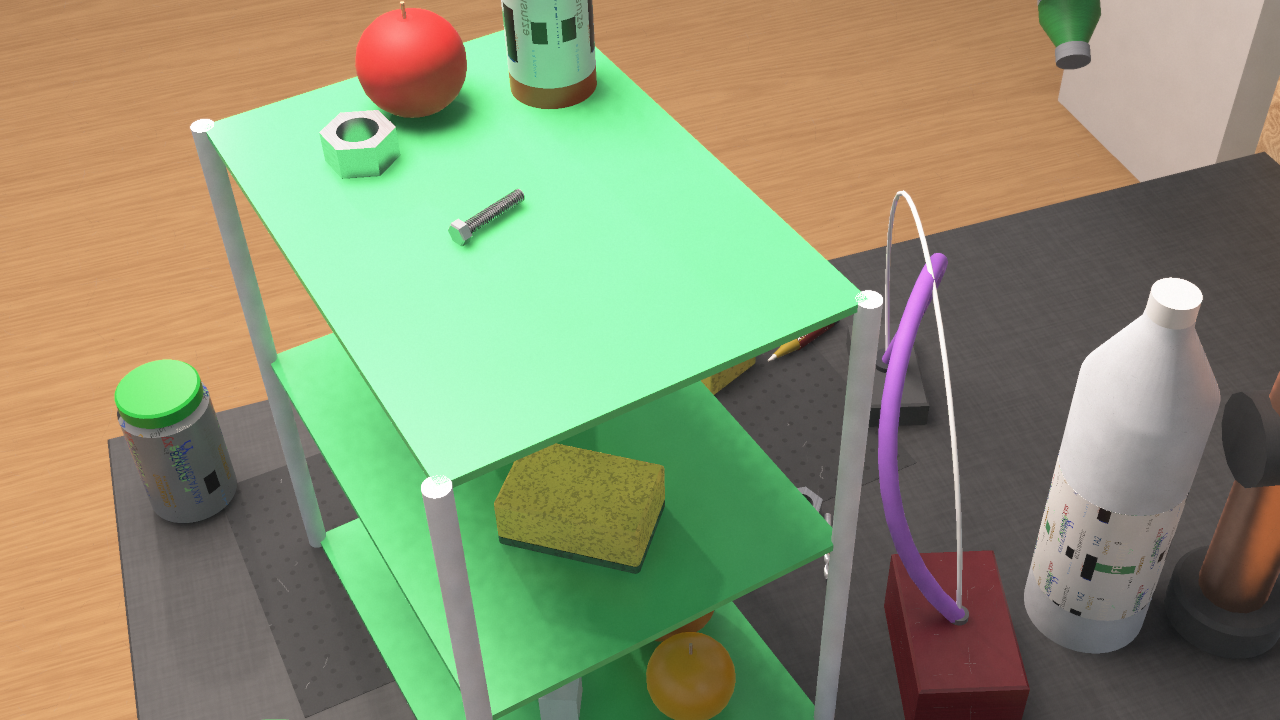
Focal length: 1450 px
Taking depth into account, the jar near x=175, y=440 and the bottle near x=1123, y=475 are 0.689 m apart.
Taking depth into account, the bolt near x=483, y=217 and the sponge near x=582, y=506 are 0.186 m apart.
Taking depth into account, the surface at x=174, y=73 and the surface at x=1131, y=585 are 2.588 m apart.
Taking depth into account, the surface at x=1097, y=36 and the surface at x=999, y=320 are 1.609 m apart.
